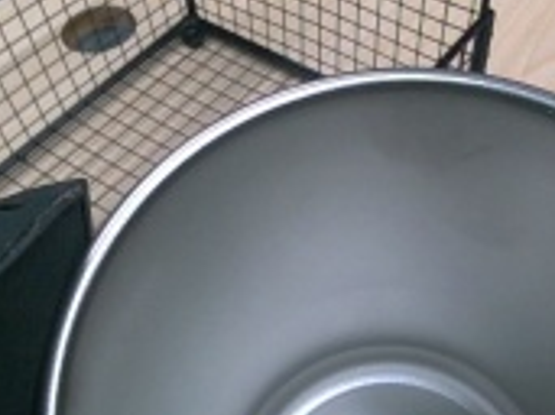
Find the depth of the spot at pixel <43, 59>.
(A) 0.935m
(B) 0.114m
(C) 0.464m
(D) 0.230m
(C)
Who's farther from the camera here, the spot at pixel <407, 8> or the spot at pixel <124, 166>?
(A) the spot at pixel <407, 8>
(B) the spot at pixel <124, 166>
(A)
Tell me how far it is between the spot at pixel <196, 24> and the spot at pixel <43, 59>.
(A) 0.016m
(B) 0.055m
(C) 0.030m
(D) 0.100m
(D)
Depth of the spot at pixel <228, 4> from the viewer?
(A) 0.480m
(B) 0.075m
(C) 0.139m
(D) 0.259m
(A)
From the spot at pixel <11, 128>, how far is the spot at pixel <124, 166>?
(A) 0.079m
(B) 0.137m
(A)
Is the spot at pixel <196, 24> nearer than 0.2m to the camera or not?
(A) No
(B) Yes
(A)
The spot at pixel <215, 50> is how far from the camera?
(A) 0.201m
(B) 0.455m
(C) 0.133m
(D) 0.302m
(B)
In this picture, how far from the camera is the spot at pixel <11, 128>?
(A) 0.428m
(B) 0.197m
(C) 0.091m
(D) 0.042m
(A)
